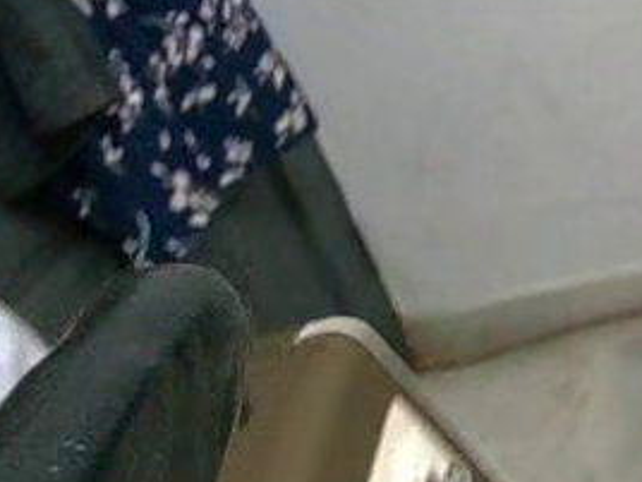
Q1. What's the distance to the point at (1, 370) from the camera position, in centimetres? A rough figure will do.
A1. The depth is 38 centimetres.

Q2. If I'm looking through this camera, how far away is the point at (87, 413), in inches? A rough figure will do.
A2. That's 3 inches.

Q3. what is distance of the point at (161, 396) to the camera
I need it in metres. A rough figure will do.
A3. It's 0.08 metres away.

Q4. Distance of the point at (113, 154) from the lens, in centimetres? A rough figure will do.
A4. The camera is 95 centimetres from the point at (113, 154).

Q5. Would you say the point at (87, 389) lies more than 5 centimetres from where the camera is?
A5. Yes

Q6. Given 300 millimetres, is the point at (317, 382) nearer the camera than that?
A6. No

